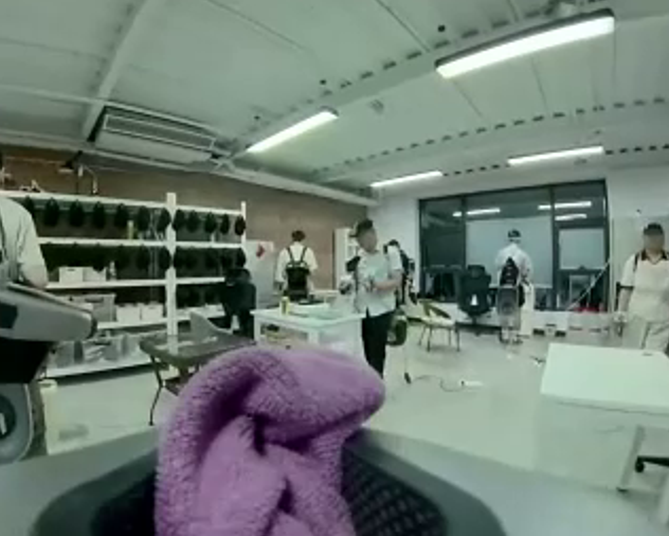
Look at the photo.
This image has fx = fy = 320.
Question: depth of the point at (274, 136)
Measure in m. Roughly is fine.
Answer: 3.21 m

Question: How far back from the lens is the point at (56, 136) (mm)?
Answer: 2537 mm

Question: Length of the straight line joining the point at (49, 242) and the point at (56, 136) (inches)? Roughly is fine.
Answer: 53 in

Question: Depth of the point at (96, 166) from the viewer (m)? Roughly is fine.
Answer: 3.05 m

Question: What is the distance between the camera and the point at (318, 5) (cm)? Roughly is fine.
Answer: 182 cm

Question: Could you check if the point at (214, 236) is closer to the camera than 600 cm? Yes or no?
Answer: yes

